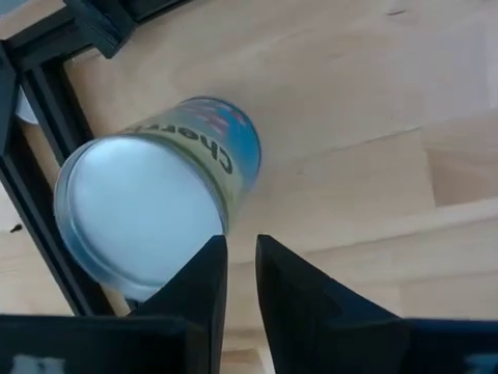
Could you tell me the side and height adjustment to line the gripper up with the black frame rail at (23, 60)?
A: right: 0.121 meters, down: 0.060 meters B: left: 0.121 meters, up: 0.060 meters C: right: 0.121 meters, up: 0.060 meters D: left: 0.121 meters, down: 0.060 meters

B: left: 0.121 meters, up: 0.060 meters

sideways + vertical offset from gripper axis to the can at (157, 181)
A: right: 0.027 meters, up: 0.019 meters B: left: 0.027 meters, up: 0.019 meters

B: left: 0.027 meters, up: 0.019 meters

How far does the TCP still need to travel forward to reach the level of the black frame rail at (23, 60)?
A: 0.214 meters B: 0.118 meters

B: 0.118 meters

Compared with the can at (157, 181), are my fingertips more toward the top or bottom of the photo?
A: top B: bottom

B: bottom

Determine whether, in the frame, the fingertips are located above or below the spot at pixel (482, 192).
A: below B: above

A: below

